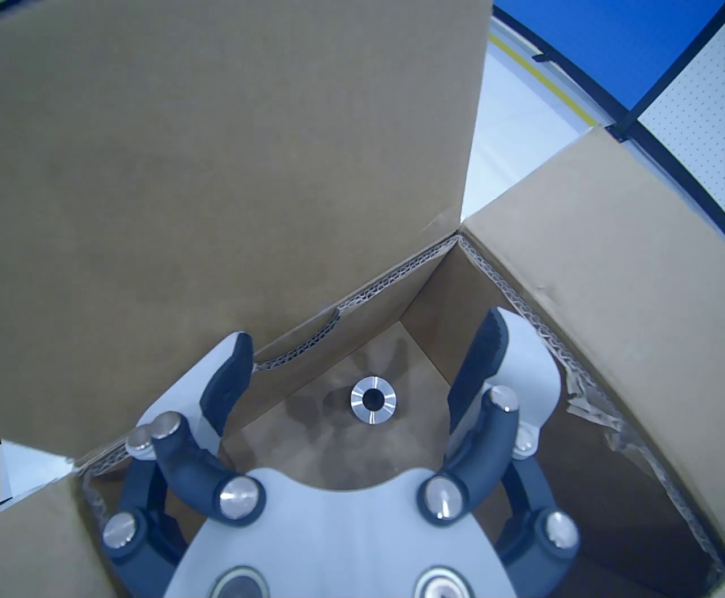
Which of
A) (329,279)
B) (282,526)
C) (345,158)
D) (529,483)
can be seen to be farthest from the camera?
(329,279)

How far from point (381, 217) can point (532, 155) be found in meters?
1.642

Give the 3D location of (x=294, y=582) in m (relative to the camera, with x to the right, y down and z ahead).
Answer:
(-0.012, 0.058, 0.053)

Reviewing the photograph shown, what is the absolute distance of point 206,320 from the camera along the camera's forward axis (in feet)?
0.397

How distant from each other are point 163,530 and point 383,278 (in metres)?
0.142

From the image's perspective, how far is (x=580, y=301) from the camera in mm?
150

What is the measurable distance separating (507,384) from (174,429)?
0.322 feet

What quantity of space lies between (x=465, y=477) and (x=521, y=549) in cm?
2.5

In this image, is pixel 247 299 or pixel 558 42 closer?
pixel 247 299

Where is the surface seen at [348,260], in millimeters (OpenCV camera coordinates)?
(-4, -19, 144)

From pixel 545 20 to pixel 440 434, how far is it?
8.220ft

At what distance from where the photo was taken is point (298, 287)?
0.139 metres

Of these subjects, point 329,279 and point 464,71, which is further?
point 329,279

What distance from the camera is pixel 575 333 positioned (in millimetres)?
146

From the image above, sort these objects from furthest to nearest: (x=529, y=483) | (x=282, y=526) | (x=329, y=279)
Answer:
(x=329, y=279), (x=529, y=483), (x=282, y=526)

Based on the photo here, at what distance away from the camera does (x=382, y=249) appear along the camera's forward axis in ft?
0.493

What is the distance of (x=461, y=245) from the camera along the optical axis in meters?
0.171

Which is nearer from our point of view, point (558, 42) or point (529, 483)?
point (529, 483)

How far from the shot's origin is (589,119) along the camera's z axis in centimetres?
151.2

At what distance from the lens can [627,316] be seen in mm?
147

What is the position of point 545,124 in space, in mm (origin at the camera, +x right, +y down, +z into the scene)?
(1058, -965, 1436)

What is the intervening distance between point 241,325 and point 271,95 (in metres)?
0.098

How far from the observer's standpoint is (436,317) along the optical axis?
0.241 meters
